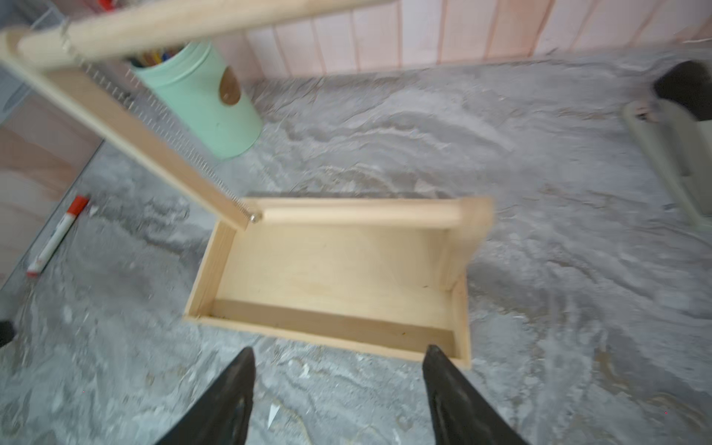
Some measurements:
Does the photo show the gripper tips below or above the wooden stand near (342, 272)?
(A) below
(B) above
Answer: (A)
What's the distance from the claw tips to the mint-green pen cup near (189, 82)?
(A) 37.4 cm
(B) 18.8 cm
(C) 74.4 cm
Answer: (A)
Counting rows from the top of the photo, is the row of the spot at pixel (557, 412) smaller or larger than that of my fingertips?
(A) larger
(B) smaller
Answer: (A)
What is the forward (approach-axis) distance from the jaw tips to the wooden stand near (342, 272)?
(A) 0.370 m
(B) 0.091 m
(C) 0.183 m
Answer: (C)
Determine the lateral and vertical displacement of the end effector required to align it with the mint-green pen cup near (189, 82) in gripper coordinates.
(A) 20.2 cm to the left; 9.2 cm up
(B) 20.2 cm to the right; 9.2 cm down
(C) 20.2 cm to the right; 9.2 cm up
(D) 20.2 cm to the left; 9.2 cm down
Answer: (A)
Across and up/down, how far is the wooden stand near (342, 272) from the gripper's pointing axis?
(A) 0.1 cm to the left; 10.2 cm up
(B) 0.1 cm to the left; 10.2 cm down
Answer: (B)
